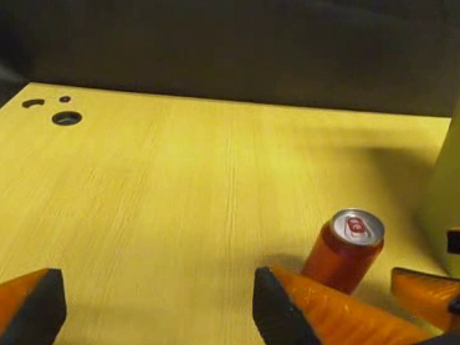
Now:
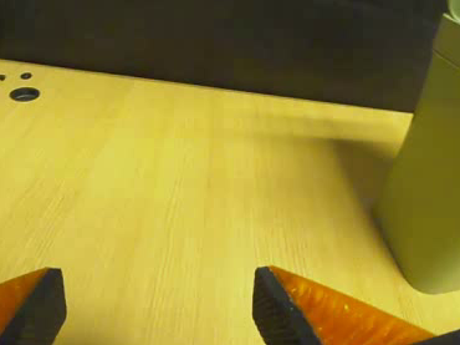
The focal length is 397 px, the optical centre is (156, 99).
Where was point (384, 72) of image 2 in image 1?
[417, 81]
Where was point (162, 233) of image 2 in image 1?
[223, 249]
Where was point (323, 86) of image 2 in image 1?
[357, 98]
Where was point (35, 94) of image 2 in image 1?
[77, 117]
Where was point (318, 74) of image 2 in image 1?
[352, 86]
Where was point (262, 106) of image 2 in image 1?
[300, 120]
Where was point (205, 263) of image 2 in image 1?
hidden
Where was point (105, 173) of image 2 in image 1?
[160, 194]
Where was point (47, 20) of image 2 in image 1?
[87, 43]
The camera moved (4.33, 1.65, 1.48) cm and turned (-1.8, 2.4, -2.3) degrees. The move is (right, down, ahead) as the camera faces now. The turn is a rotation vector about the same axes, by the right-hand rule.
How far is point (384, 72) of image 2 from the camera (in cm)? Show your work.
Same point in image 1: (417, 81)
Lens distortion: too large to triangulate
Estimated depth ≈ 63.5 cm
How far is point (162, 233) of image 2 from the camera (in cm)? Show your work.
Same point in image 1: (223, 249)
Lens distortion: too large to triangulate
Estimated depth ≈ 40.6 cm
